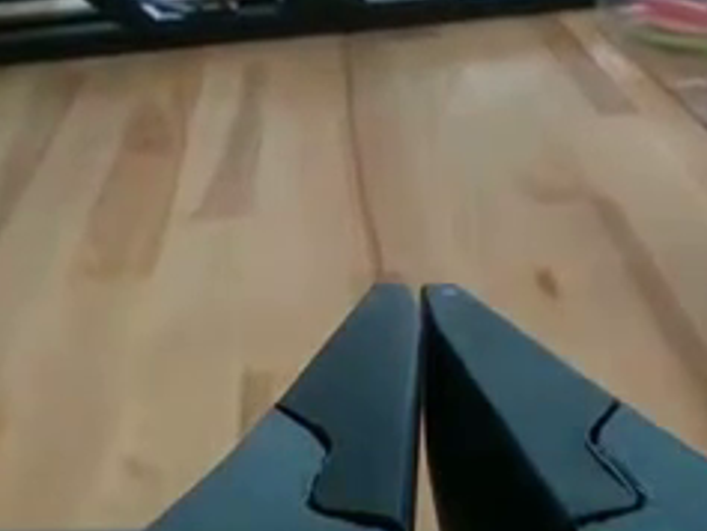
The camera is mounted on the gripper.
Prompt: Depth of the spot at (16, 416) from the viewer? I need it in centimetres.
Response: 36.9 cm

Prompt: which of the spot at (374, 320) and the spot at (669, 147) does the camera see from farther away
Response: the spot at (669, 147)

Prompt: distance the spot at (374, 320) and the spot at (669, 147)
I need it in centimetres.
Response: 46.0 cm

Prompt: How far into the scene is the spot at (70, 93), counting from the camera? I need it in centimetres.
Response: 67.4 cm

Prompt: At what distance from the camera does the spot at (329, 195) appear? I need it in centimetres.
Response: 50.5 cm

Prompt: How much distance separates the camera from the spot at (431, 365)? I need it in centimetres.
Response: 9.3 cm

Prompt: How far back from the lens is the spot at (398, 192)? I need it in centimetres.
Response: 50.2 cm

